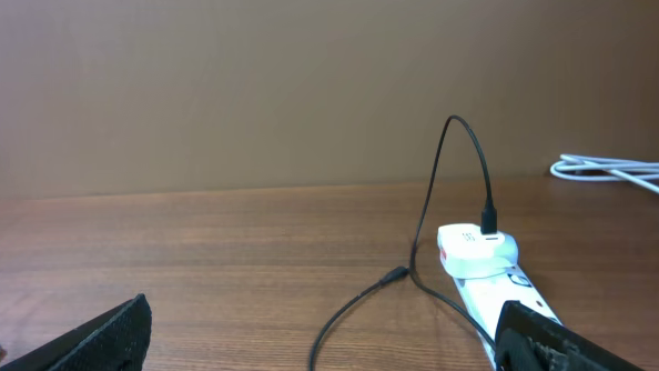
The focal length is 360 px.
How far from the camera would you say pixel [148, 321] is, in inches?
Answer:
3.7 in
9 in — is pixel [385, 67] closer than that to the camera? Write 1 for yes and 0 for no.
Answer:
0
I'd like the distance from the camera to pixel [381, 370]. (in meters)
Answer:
0.294 m
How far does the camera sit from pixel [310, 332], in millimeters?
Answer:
336 mm
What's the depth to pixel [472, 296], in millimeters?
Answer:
334 mm
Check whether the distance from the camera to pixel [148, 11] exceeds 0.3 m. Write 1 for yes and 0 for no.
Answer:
1
